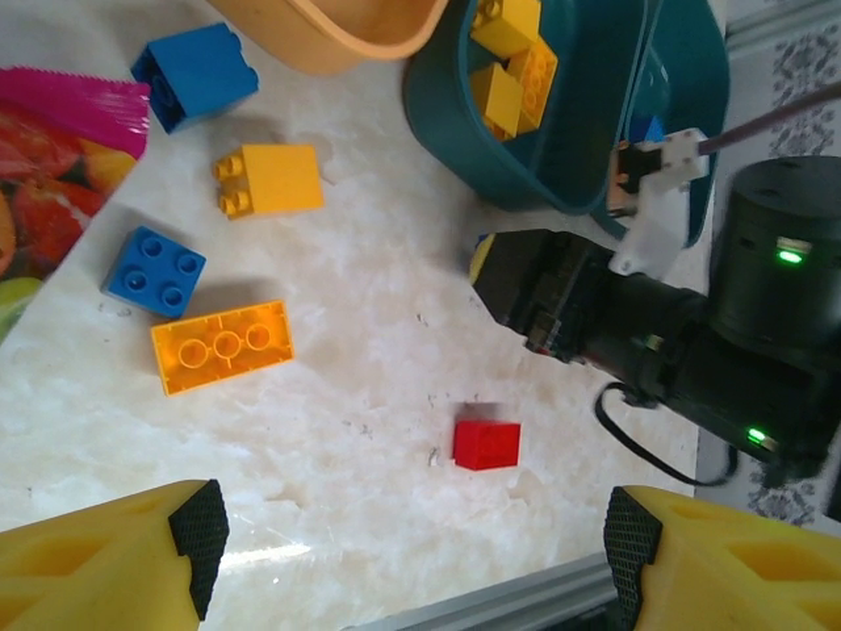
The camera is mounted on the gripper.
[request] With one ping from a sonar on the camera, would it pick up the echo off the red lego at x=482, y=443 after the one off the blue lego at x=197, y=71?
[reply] yes
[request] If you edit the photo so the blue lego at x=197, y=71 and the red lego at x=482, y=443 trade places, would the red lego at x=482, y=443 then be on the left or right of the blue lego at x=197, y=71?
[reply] left
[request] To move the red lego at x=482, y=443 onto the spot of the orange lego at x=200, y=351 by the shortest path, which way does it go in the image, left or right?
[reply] left
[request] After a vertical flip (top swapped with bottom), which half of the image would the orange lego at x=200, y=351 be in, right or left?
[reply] left
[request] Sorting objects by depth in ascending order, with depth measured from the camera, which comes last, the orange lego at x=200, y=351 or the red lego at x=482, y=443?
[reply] the red lego
